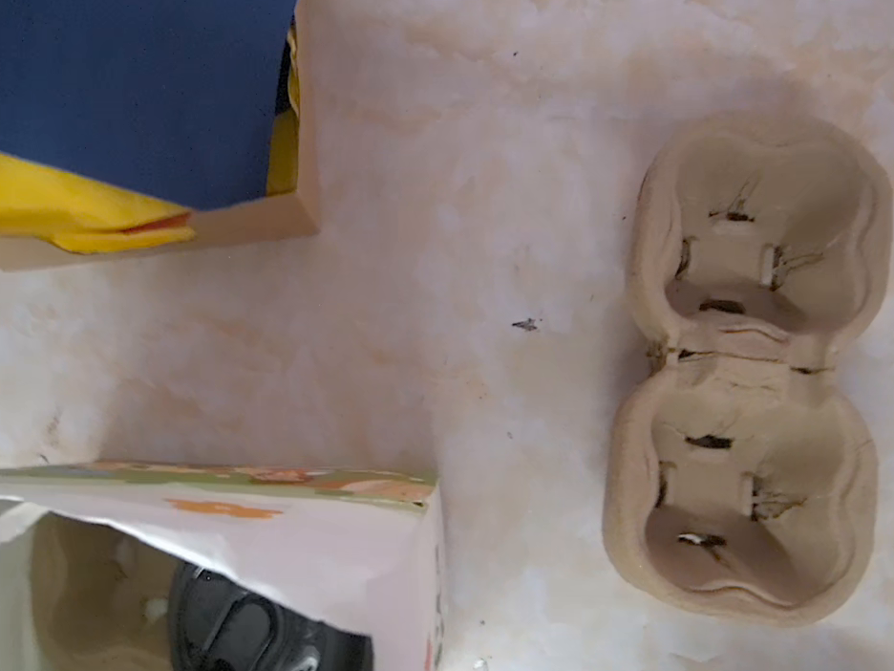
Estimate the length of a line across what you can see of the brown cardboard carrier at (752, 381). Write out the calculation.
Real size ≈ 21.5 cm
Edge pixels: (729, 616), (779, 115)
Apparent size = √((779 − 729)² + (616 − 115)²) = 503 px
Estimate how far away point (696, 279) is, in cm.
33.3
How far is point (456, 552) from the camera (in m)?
0.363
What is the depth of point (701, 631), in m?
0.347
